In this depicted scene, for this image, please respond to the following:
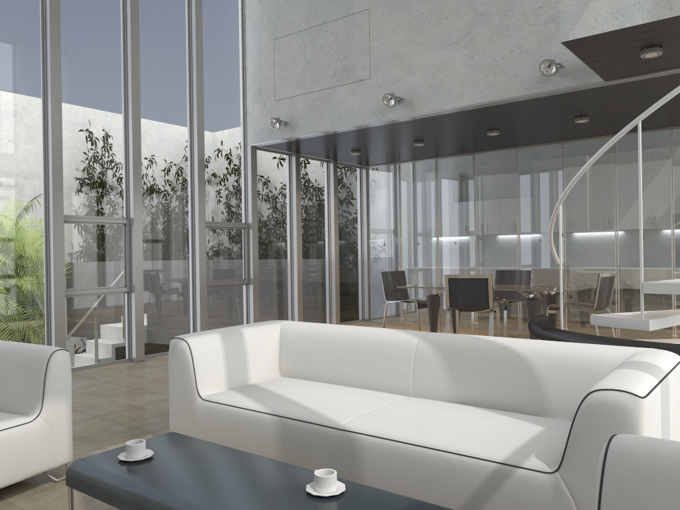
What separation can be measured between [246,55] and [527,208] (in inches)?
178

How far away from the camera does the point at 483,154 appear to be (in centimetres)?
892

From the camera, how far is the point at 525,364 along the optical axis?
2.93 m

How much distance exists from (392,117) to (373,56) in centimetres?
79

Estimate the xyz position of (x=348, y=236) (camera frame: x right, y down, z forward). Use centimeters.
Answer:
(14, -32, 1001)

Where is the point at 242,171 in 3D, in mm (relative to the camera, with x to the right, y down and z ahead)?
(-1338, -1146, 8100)

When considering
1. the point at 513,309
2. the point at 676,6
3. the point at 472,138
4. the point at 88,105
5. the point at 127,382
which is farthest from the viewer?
the point at 513,309

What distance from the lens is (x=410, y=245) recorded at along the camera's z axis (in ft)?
31.9

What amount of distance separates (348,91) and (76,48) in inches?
119

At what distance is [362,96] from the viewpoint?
273 inches

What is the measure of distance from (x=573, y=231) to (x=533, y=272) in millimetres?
810

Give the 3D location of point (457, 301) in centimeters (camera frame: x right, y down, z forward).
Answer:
(136, 53, 682)

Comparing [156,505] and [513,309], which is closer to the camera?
[156,505]

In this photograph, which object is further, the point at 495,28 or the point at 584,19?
the point at 495,28

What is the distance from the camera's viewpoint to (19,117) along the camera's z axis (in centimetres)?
577

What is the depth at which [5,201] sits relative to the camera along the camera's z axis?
5.66m

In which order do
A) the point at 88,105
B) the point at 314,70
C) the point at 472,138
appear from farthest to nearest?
the point at 472,138 → the point at 314,70 → the point at 88,105

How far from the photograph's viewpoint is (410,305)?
9.72 m

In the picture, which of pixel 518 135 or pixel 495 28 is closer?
pixel 495 28

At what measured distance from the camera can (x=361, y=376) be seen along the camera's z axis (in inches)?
138

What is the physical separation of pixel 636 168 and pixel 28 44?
7.24 meters

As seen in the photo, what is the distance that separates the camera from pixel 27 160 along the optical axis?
5.82 metres

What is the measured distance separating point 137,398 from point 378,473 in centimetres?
296
